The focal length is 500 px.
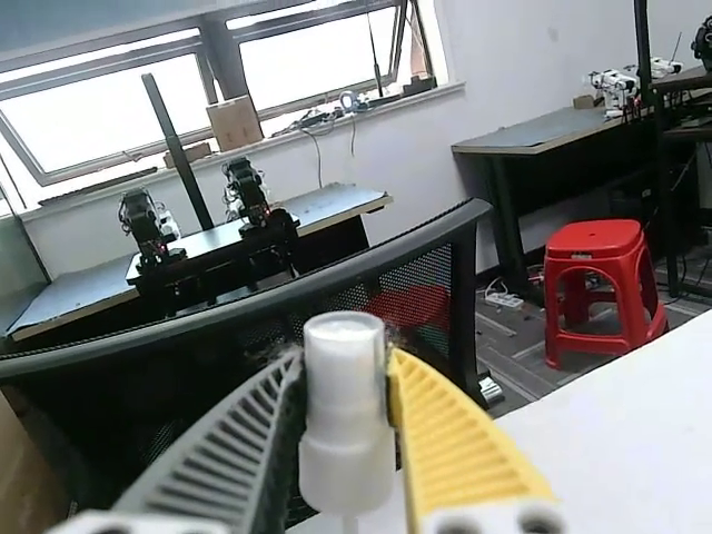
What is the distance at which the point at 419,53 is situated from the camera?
8.417ft

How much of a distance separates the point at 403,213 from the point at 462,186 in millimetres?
358

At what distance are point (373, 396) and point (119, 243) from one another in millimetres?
2369

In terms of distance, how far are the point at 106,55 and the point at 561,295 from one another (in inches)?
83.61

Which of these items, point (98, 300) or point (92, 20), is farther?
point (92, 20)

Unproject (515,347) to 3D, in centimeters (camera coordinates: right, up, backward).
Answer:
(65.3, -32.4, -207.5)

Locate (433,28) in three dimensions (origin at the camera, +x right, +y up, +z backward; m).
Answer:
(0.370, 1.172, -2.456)

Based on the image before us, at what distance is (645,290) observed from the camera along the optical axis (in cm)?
178.2

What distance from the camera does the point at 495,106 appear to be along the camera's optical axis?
2.618 metres

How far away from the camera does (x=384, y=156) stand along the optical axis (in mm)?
2495

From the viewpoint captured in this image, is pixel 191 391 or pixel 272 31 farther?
pixel 272 31

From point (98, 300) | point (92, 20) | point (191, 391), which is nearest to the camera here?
point (191, 391)

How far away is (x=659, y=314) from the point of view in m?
1.812

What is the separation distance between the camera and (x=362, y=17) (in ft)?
8.036

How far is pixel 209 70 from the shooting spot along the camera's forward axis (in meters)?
2.273

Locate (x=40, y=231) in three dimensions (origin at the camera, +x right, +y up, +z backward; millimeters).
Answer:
(-1351, 158, -2150)

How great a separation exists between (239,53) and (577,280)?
175.6 centimetres

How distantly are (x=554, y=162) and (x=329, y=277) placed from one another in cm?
221.9

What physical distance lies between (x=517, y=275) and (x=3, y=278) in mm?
2133

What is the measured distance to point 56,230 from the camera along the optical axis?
2156 millimetres

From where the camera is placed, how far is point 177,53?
7.297 feet

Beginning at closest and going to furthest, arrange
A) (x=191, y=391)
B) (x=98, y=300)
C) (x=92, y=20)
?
1. (x=191, y=391)
2. (x=98, y=300)
3. (x=92, y=20)

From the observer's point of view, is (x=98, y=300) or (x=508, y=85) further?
(x=508, y=85)
